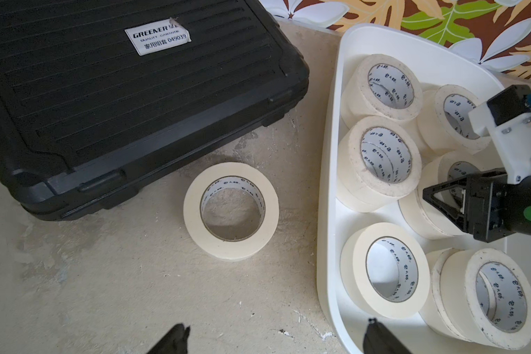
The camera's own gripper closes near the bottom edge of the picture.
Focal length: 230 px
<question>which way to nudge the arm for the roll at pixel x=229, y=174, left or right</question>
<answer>left</answer>
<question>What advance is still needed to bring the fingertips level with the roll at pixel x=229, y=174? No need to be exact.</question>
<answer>Looks like 22 centimetres.</answer>
